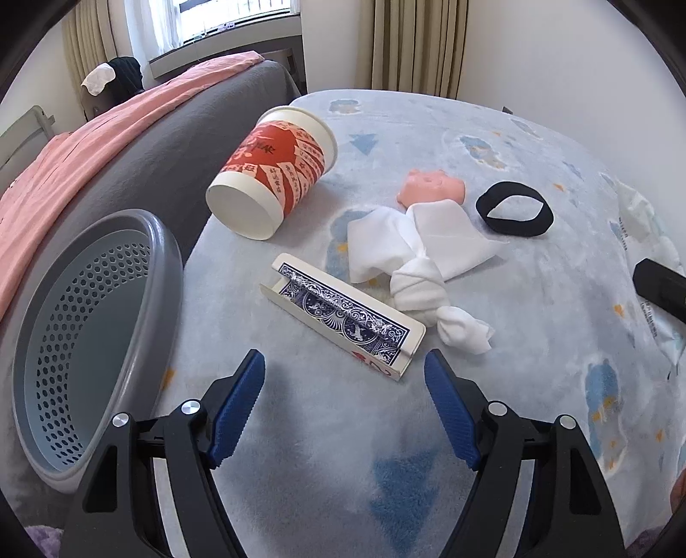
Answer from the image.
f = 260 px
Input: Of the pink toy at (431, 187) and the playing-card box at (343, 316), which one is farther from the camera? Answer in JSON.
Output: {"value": "pink toy"}
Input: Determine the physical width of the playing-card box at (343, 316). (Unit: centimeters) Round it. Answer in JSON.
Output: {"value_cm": 3}
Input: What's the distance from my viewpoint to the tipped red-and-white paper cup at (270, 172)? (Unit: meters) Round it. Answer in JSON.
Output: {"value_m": 0.14}
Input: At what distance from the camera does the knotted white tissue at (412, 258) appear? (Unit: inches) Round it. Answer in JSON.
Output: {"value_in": 5}
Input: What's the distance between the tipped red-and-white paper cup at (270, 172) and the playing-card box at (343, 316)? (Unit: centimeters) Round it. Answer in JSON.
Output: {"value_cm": 9}
